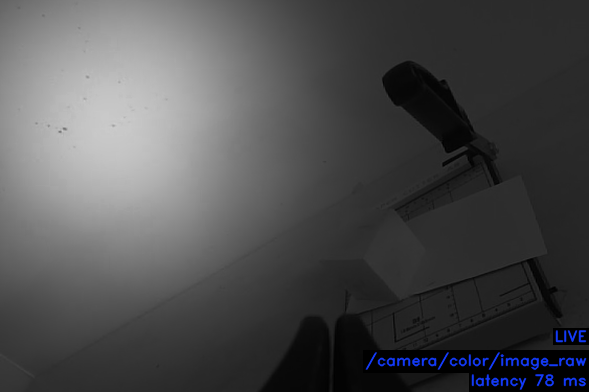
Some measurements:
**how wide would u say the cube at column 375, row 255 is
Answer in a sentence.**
The span of the cube at column 375, row 255 from edge to edge is 8.3cm.

